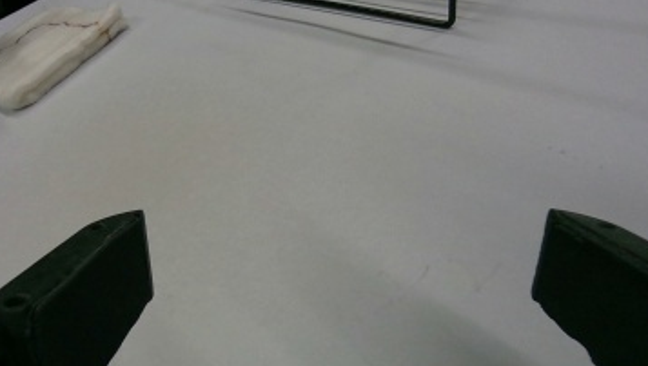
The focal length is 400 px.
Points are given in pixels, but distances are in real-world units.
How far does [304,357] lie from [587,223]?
98mm

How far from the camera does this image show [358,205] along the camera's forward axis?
17.6 centimetres

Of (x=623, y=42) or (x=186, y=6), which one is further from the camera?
(x=186, y=6)

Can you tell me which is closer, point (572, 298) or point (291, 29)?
point (572, 298)

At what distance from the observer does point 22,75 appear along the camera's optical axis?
0.316 m

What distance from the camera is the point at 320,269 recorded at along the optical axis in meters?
0.159

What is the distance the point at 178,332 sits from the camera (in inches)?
6.02

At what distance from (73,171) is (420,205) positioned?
8.31 inches

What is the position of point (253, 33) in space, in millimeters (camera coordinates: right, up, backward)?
(-55, 116, -306)

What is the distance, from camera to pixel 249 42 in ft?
0.981

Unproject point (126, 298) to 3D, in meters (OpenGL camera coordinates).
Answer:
(-0.040, -0.024, -0.078)

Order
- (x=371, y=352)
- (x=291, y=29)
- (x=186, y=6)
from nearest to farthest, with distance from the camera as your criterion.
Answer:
(x=371, y=352)
(x=291, y=29)
(x=186, y=6)

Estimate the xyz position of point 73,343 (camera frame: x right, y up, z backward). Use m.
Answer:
(-0.041, -0.026, -0.062)

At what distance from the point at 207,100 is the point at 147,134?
44 millimetres

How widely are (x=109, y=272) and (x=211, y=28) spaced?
30.2 cm

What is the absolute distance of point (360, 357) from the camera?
13.3 centimetres

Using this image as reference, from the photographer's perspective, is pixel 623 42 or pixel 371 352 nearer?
pixel 371 352

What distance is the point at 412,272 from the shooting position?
0.491 feet

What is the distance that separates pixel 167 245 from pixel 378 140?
115 millimetres

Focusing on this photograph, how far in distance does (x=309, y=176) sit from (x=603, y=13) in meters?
0.189

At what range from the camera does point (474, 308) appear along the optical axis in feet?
0.448

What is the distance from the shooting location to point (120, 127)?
0.261 metres

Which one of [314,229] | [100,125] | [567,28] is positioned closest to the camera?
[314,229]
